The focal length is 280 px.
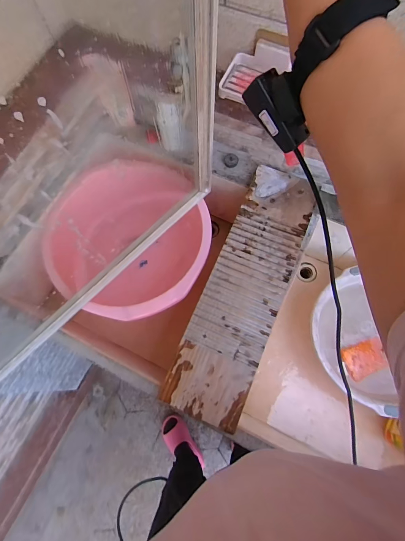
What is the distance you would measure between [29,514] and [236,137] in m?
1.600

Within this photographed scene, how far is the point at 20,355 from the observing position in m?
0.568

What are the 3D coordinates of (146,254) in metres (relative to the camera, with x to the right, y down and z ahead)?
(-0.168, -0.047, 0.850)

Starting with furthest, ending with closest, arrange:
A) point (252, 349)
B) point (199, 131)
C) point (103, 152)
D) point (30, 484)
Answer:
point (30, 484), point (103, 152), point (252, 349), point (199, 131)

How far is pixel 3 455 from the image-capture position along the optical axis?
106.2cm

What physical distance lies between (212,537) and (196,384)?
1.103 feet

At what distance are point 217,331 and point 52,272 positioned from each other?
0.410 meters

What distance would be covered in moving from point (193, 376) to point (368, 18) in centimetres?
54.4

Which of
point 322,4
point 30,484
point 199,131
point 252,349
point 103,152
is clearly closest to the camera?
point 322,4

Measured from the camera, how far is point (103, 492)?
1.186 metres

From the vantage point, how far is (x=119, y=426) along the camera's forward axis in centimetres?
126.9

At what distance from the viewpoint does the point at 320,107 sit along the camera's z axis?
220 mm

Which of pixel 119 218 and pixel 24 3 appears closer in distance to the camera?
pixel 24 3

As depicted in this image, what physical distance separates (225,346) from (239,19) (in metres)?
0.572

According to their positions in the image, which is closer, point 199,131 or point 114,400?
point 199,131

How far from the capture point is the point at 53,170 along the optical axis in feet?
2.401

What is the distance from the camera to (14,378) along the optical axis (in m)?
0.852

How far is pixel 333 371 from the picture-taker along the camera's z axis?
648 mm

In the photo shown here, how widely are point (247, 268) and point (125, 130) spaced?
0.516m

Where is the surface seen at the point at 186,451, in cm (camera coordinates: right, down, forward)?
(-6.3, 71.1, 111.4)

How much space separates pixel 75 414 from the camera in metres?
1.281

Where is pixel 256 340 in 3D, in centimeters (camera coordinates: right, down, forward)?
(11.0, 14.3, 57.8)
